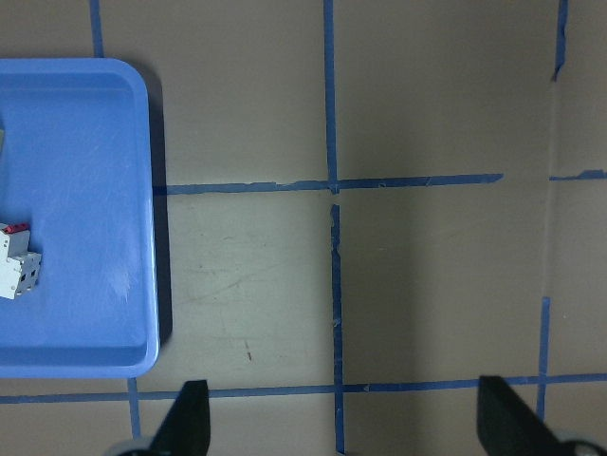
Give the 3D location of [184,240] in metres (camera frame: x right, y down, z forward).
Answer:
(-0.134, 0.012, 0.486)

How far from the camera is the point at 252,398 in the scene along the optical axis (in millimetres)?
516

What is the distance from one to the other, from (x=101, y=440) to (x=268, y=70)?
1.534ft

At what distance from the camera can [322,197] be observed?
18.93 inches

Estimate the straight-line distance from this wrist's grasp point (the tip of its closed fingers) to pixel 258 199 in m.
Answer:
0.339

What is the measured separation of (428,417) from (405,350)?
0.297 ft

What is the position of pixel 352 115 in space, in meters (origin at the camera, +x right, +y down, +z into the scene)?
(0.049, -0.121, 0.468)

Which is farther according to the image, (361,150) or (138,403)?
(138,403)

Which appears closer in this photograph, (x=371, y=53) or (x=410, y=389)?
(x=371, y=53)

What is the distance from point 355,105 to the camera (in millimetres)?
466

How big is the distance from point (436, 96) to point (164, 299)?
1.218 feet

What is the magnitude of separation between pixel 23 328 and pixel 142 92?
30.0 cm

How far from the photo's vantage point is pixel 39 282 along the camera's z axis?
489 millimetres

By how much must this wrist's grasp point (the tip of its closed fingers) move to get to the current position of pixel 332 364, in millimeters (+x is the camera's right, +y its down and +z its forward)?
(18, 99, 351)

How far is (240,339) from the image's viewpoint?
1.656 feet

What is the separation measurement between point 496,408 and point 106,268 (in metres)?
0.452

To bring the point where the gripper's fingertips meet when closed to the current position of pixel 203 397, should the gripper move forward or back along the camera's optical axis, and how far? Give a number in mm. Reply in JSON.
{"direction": "back", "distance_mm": 22}

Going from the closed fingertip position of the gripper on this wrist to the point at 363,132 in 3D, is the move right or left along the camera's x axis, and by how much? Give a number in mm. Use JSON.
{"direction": "right", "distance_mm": 49}

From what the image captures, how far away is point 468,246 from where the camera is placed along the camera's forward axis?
19.37 inches

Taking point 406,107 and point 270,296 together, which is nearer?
point 406,107

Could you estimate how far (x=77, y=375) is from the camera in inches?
18.93

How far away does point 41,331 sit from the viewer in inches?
19.59

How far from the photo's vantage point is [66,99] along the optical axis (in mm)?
459

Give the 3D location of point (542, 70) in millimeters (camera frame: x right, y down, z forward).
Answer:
(249, -168, 464)

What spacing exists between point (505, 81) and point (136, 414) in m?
0.558
